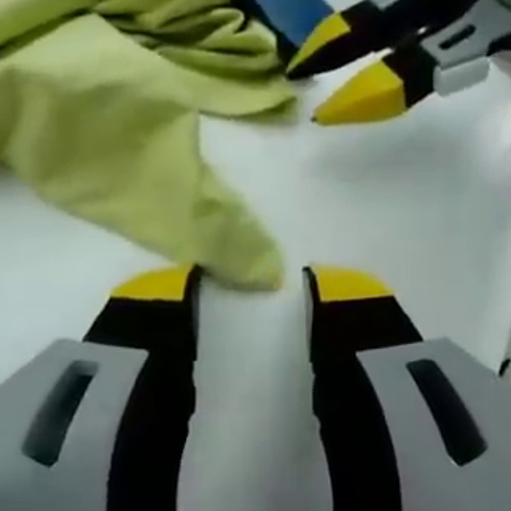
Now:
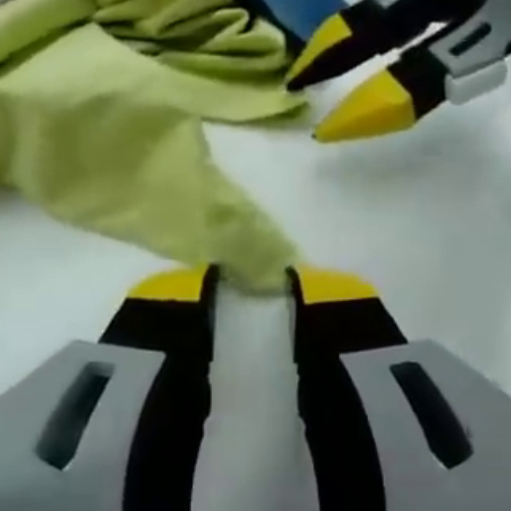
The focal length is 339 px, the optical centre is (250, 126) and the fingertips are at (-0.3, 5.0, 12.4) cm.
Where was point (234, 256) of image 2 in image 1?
[218, 253]
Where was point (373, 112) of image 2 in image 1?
[368, 97]
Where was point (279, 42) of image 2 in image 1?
[270, 43]
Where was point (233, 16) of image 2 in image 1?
[228, 16]
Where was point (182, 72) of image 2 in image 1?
[182, 67]
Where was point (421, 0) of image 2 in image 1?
[415, 4]
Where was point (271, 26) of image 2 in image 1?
[264, 27]
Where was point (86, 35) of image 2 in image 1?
[89, 25]
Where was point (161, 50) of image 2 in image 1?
[159, 43]
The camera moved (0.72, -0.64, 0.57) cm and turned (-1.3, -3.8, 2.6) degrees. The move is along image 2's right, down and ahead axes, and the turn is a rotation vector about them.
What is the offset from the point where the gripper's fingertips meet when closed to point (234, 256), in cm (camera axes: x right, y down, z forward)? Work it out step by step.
Match in image 1: (218, 253)
Lens distortion: too large to triangulate
Depth by eye ~ 12.1 cm
Right of the camera ~ -0.6 cm
Down from the camera ~ 4.9 cm
Offset = (right, down, depth) - fingertips = (-0.6, 4.9, 12.1) - (-0.3, 5.0, 12.4) = (-0.3, -0.1, -0.3) cm
Would the fingertips close on that exact spot? yes
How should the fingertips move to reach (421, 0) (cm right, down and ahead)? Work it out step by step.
Match in image 1: (415, 4)
Lens distortion: too large to triangulate
Depth by eye ~ 15.8 cm
Right of the camera ~ 9.2 cm
Down from the camera ~ -6.8 cm
Offset = (right, down, depth) - fingertips = (9.2, -6.8, 15.8) - (-0.3, 5.0, 12.4) = (9.5, -11.8, 3.4) cm
Would the fingertips close on that exact spot? no
